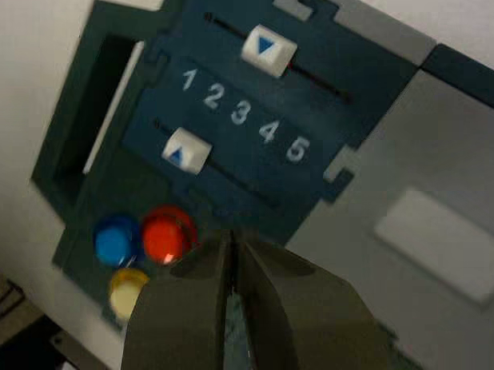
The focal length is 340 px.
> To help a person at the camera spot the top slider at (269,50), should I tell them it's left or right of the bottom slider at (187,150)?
right
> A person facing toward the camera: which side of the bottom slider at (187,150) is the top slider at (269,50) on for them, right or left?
left
